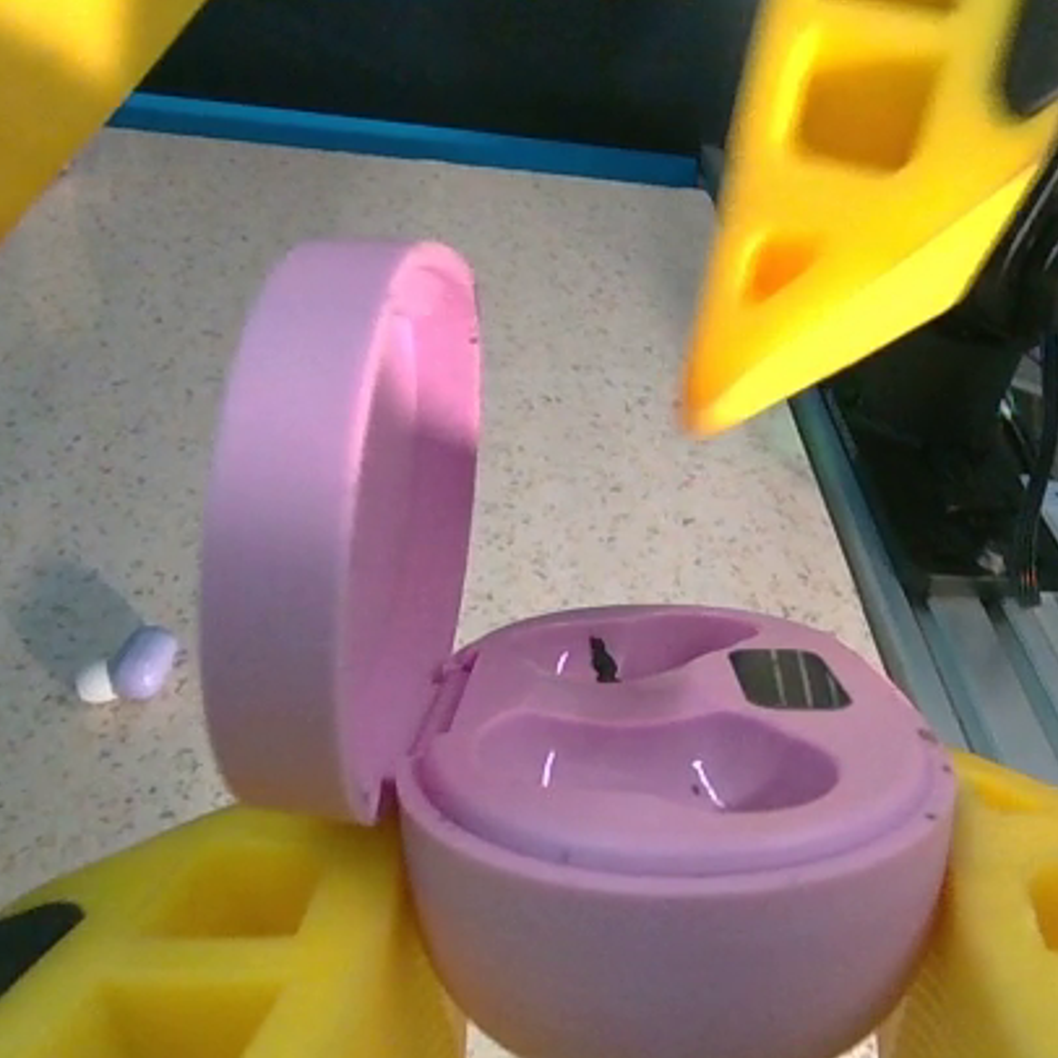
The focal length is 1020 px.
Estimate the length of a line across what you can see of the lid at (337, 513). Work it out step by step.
True size ≈ 3.4 cm
Edge pixels: (307, 808), (366, 243)
Size in the image = √((366 − 307)² + (808 − 243)²) = 568 px
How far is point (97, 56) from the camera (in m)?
0.117
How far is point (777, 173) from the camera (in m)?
0.082
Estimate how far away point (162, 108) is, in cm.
61.4
